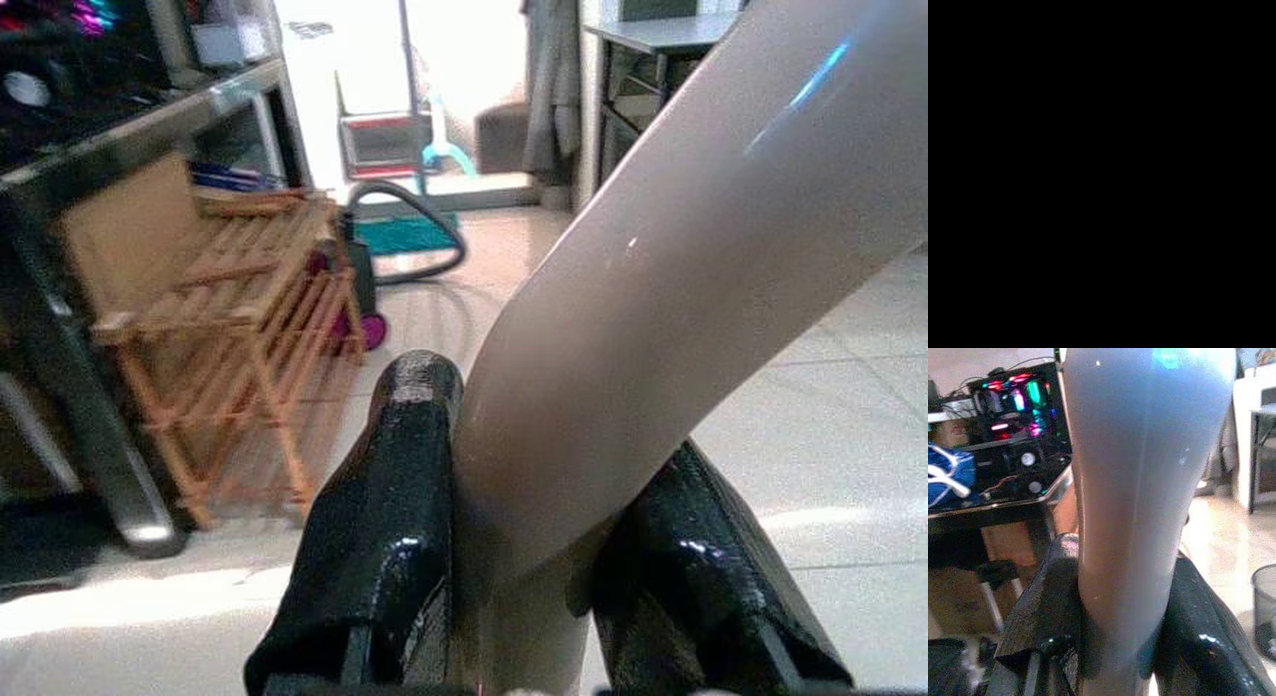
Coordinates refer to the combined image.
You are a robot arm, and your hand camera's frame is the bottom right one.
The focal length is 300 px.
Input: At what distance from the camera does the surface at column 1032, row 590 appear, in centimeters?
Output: Approx. 7 cm
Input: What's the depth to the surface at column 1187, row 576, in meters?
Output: Approx. 0.07 m
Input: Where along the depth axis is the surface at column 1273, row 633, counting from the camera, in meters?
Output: Approx. 0.96 m
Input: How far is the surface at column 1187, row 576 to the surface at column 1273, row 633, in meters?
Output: Approx. 1.09 m
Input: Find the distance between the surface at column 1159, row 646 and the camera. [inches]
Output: Approx. 3 in
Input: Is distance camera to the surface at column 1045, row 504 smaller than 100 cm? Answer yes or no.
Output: Yes
